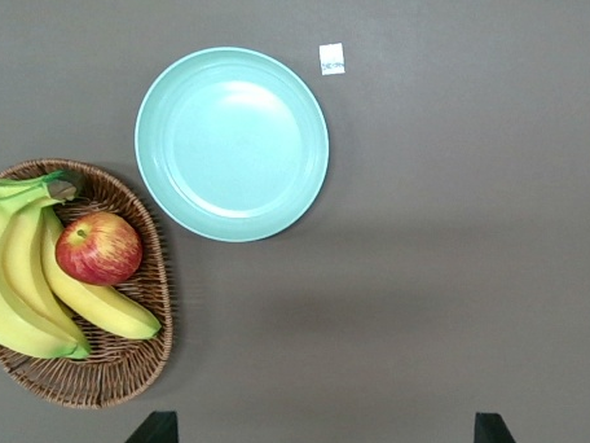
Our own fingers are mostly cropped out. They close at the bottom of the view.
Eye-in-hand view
- gripper-frame up/down to the plate at (x=230, y=131): up 14 cm
- lateral correction for the plate at (x=230, y=131): left 13 cm
- the plate at (x=230, y=131) distance along gripper axis: 38 cm
